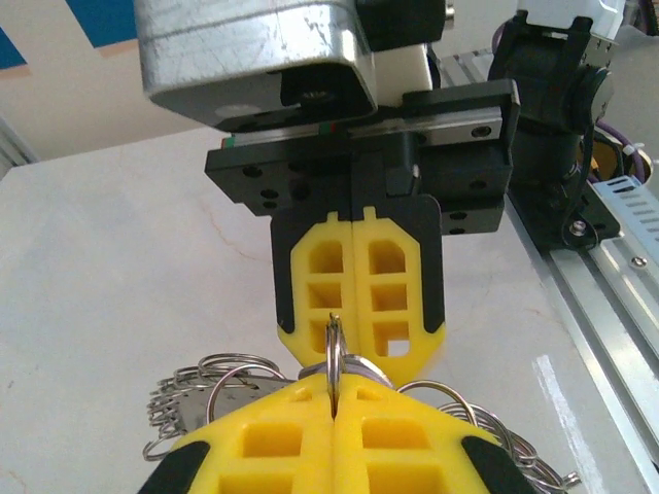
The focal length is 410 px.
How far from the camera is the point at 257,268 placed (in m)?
0.406

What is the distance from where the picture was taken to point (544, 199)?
0.375 meters

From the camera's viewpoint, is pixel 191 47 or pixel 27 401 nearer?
pixel 191 47

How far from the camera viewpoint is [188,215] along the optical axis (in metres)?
0.486

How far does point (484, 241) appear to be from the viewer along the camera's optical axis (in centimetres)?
37.6

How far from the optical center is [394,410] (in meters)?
0.073

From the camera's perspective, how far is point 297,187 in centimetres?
13.9

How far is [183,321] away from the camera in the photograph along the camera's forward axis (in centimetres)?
37.8

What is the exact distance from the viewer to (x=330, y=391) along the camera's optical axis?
8.1cm

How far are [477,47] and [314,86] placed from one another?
2.148ft

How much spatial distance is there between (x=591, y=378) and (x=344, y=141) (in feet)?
0.857

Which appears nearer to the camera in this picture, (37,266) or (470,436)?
(470,436)

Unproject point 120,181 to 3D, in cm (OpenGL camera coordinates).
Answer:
(-29.6, 9.2, -57.0)

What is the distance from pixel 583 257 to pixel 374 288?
30.2 centimetres

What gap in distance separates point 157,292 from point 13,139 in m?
0.520

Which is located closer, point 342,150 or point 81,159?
point 342,150

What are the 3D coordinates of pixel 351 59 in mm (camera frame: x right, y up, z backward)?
(4, 34, -73)
